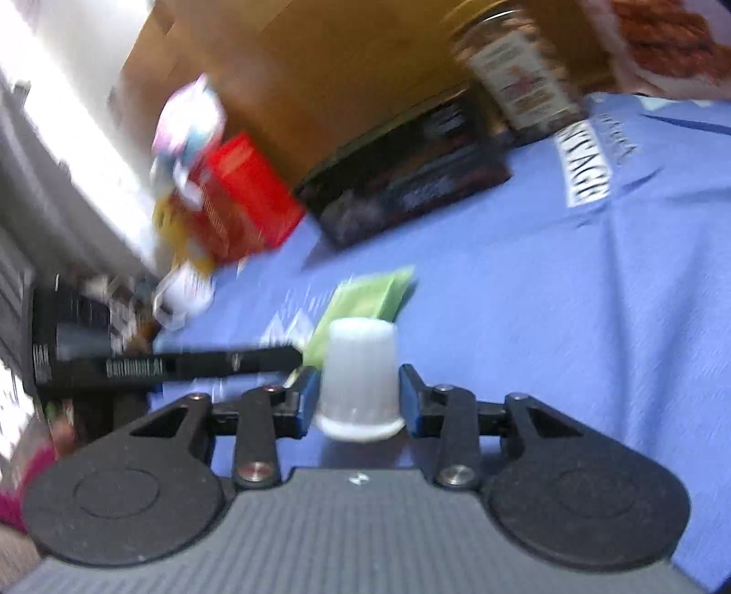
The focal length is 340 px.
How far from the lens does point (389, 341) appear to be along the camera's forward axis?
0.137 meters

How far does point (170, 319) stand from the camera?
550mm

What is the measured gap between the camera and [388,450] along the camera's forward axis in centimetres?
14.2

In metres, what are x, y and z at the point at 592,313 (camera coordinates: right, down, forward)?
(0.099, 0.009, 0.118)

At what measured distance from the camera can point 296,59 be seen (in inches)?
15.94

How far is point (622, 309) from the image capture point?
0.102 m

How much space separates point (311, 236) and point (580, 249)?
369 millimetres

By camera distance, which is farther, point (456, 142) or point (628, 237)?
point (456, 142)

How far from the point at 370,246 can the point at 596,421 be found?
256 mm

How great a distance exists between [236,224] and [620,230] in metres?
0.534

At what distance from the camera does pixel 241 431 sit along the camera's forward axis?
0.240 ft

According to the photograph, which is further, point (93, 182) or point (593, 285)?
point (93, 182)

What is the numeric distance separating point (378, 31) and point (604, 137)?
308 mm

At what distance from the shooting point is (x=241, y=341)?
0.343m

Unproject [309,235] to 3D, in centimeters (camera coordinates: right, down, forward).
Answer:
(-6.5, -8.0, 47.2)

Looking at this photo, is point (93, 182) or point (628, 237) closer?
point (628, 237)

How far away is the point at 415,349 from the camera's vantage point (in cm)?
18.1
